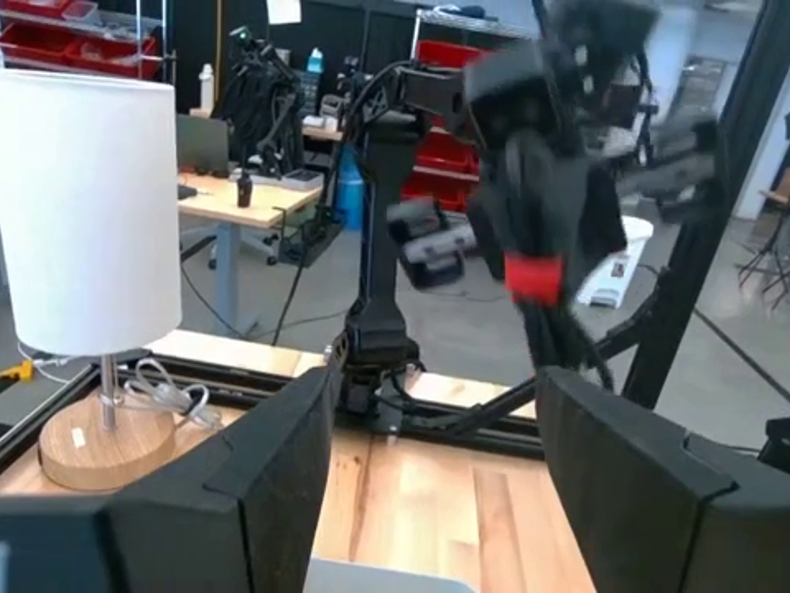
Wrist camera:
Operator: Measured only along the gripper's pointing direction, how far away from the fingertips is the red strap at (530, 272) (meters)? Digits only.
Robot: 0.150
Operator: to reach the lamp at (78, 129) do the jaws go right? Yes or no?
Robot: no
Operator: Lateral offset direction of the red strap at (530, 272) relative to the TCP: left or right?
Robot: right
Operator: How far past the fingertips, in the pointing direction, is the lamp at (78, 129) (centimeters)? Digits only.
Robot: 35.3
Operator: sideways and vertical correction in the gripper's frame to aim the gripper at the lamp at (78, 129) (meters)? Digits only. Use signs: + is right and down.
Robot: [-0.265, -0.040]
